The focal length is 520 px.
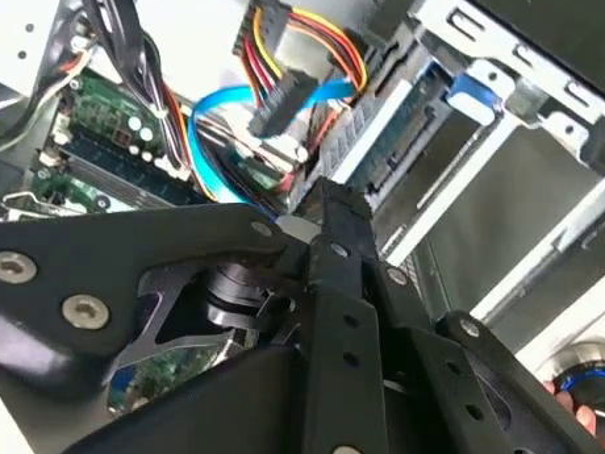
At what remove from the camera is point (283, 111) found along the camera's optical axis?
0.537 ft

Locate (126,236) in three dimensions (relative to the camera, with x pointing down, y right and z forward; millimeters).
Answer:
(2, -30, 89)

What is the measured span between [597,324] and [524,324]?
0.902 ft

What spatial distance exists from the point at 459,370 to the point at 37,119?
0.331 meters

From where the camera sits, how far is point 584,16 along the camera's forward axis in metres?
0.154

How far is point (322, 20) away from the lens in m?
0.220

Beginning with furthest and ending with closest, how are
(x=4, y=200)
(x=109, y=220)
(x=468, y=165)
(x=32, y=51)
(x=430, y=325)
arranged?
(x=4, y=200) > (x=468, y=165) > (x=32, y=51) > (x=430, y=325) > (x=109, y=220)

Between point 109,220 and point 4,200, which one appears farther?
point 4,200

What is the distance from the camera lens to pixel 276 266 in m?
0.112

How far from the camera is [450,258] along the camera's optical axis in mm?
306

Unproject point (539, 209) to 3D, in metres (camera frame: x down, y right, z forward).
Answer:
(-0.008, 0.106, 0.232)

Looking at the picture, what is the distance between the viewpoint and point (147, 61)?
265 mm

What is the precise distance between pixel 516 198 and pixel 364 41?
11.9 cm

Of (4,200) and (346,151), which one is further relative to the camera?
(4,200)

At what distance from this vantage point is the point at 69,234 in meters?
0.083

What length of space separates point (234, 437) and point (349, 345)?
0.025 meters

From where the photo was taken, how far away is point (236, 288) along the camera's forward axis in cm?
10.7

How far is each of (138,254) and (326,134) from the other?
203mm

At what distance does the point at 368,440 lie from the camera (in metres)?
0.068

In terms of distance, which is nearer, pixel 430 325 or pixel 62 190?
pixel 430 325

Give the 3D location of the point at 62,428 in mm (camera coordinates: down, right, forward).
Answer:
(25, -30, 64)

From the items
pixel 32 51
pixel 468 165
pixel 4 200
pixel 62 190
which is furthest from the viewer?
pixel 62 190

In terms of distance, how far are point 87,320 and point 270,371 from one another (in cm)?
2.9
